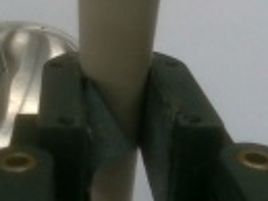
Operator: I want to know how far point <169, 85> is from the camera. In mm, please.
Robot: 85
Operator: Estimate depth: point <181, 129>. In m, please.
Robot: 0.076
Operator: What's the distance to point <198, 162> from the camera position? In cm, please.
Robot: 7.8
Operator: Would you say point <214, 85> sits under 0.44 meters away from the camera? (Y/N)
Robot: Y
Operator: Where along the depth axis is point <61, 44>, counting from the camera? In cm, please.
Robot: 35.4
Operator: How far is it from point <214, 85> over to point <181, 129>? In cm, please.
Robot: 27.1
